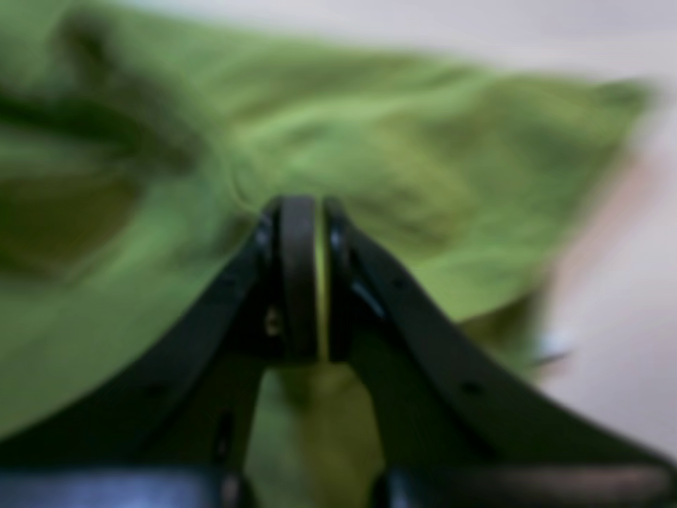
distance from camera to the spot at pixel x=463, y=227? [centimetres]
I'd estimate 15.2 cm.
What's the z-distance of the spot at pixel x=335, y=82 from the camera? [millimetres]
161 mm, roughly.
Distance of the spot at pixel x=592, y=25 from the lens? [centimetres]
The depth is 18.8 cm.
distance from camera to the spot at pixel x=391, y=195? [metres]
0.149 m from the camera.
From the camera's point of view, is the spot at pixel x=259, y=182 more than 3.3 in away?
Yes.
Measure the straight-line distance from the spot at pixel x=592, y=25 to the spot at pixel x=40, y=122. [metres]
Roughly 0.248 m.
